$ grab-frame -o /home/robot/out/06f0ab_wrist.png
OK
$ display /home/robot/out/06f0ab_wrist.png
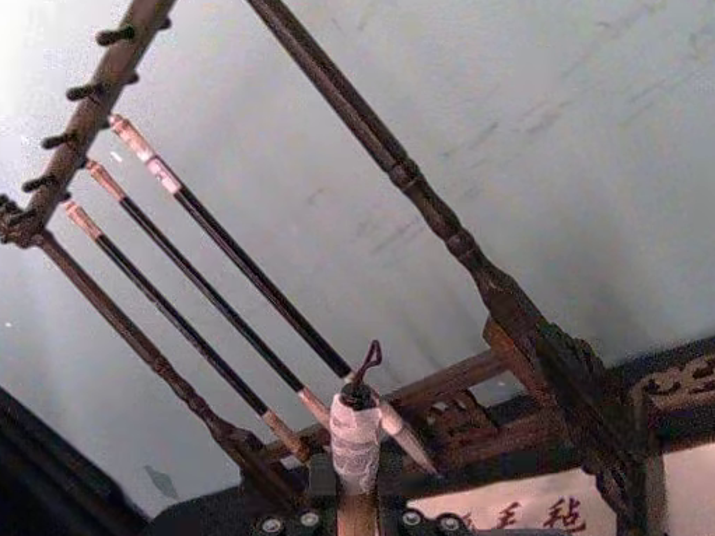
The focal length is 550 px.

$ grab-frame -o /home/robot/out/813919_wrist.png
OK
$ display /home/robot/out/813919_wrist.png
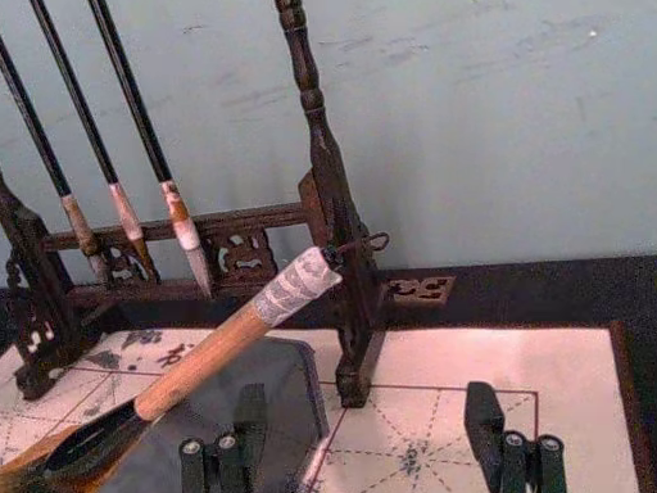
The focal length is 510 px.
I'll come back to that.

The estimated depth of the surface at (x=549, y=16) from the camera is 30.1 cm.
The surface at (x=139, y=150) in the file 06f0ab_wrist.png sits 27.8 cm from the camera.
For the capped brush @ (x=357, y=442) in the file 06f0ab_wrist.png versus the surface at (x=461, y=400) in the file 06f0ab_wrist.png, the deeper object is the surface at (x=461, y=400) in the file 06f0ab_wrist.png.
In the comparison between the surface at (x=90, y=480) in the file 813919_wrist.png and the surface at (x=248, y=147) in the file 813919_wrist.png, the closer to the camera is the surface at (x=90, y=480) in the file 813919_wrist.png.
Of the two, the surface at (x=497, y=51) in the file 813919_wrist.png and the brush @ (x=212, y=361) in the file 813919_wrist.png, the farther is the surface at (x=497, y=51) in the file 813919_wrist.png.
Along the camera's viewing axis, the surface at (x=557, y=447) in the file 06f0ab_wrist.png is 34.7 cm out.
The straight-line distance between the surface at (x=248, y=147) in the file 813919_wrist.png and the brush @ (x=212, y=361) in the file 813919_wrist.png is 26.2 cm.
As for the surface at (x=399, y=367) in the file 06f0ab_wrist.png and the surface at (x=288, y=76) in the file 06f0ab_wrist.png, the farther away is the surface at (x=399, y=367) in the file 06f0ab_wrist.png.
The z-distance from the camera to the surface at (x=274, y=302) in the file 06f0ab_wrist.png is 29.5 cm.
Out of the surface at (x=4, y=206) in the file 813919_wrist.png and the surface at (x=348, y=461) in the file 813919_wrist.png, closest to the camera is the surface at (x=348, y=461) in the file 813919_wrist.png.
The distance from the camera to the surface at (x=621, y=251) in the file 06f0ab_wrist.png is 33.8 cm.
